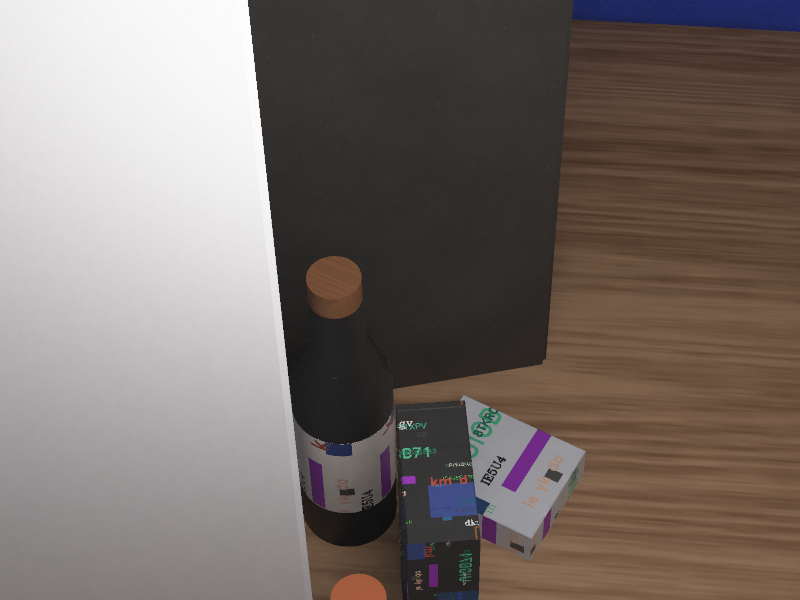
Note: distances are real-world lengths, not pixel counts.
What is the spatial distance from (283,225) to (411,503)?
0.678ft

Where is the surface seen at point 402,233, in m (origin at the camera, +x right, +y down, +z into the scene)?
(0.002, -0.040, 1.109)

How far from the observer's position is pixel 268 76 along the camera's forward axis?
0.987 m

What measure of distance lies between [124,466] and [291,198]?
0.342 m

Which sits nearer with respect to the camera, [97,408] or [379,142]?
[97,408]

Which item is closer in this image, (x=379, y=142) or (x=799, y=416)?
(x=379, y=142)

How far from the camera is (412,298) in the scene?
1.160 metres

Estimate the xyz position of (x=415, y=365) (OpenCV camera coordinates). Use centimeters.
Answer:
(1.0, 4.3, 121.6)

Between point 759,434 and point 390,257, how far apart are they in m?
0.278

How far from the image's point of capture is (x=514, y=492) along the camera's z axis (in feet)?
3.762

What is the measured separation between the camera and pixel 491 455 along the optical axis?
45.82 inches

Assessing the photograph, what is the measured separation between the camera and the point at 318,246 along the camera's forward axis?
3.620ft

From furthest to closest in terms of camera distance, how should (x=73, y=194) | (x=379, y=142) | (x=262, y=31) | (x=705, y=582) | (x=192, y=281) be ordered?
(x=705, y=582), (x=379, y=142), (x=262, y=31), (x=192, y=281), (x=73, y=194)

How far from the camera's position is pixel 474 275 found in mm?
1154

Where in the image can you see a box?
(437,503)

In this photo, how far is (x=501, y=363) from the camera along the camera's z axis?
1.233m

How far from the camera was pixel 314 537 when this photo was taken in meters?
1.162

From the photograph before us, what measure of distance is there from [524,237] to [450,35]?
0.185 m
